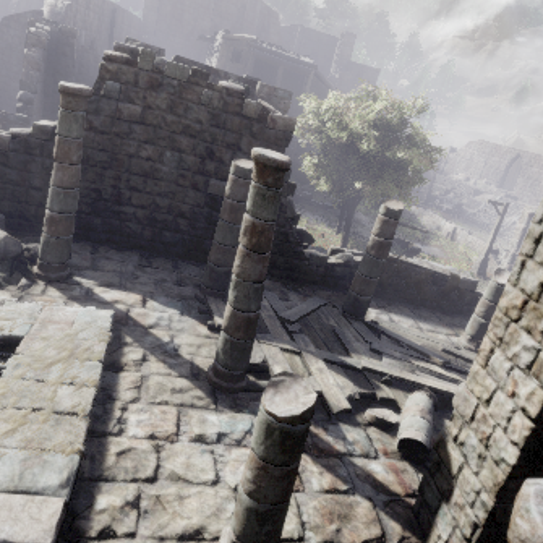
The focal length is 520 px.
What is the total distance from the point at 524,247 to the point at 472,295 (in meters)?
11.2

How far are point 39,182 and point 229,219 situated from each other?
17.0 feet

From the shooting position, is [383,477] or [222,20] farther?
[222,20]

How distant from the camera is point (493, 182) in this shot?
186ft

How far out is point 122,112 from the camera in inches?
507

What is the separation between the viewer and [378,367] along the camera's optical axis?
10.3 m

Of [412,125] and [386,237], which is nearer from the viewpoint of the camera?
[386,237]

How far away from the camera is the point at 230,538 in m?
5.70

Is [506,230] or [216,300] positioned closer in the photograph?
[216,300]

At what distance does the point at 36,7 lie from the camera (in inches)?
1948

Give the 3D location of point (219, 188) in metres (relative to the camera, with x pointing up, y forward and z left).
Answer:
(2.14, 13.79, 1.31)

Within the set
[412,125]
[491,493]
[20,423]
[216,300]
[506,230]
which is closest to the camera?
[491,493]

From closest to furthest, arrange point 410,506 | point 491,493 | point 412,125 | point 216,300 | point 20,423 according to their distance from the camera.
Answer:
point 491,493
point 20,423
point 410,506
point 216,300
point 412,125

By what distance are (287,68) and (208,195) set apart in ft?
91.0

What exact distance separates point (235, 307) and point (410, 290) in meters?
9.02

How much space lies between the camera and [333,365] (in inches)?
406

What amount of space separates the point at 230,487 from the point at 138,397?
2177mm

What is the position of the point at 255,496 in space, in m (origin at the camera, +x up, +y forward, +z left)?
(-2.36, 5.34, 0.16)

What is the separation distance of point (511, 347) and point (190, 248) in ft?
33.3

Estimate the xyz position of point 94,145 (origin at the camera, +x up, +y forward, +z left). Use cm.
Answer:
(306, 1310, 427)

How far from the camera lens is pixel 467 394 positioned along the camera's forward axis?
6.23 m

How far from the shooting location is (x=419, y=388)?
395 inches

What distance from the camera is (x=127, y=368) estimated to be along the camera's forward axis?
8.71m
